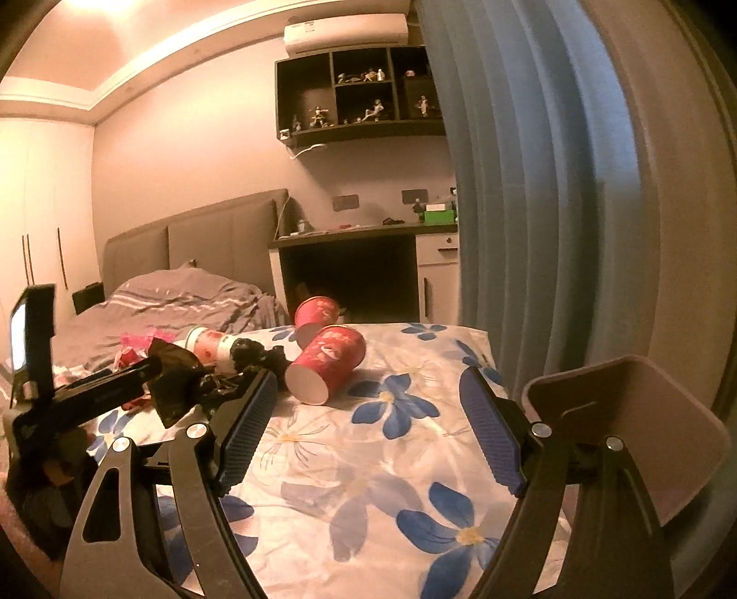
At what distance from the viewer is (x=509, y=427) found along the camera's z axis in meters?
0.073

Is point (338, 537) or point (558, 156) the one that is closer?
point (338, 537)

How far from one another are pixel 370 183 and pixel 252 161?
82.6 centimetres

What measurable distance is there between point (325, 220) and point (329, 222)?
0.031m

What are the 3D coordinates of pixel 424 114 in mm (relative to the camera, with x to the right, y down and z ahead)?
(341, -1126, 1425)

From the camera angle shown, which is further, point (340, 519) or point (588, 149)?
point (588, 149)

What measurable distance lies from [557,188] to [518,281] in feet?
1.019

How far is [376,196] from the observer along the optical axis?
1755 millimetres

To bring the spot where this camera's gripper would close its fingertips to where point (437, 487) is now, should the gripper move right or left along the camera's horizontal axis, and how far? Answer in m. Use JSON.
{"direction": "right", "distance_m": 0.051}

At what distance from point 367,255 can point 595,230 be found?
3.981 ft

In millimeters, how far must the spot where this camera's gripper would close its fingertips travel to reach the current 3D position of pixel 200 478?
88

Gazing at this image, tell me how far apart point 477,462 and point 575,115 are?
67.8cm

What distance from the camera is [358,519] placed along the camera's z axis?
0.154 meters

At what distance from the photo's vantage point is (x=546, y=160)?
1.690 ft

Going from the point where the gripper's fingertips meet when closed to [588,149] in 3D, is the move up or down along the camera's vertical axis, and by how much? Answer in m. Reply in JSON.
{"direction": "up", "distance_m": 0.369}

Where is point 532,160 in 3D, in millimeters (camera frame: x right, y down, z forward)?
(408, -352, 560)

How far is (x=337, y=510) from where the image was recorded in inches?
6.34

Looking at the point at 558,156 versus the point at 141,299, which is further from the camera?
the point at 141,299

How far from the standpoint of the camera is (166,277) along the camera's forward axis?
1413 millimetres

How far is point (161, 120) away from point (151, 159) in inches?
13.62

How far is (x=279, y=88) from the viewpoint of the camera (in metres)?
1.309

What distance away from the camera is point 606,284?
0.455m

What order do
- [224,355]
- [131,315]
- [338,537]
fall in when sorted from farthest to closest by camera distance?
1. [131,315]
2. [224,355]
3. [338,537]

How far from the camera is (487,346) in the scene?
0.465m

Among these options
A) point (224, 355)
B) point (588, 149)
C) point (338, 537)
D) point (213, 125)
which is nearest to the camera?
point (338, 537)

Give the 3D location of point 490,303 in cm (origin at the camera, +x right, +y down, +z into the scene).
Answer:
(44.3, 0.6, 96.5)

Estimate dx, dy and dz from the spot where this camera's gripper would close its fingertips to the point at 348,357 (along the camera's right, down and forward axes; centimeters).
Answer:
(-2.2, 2.2, 16.9)
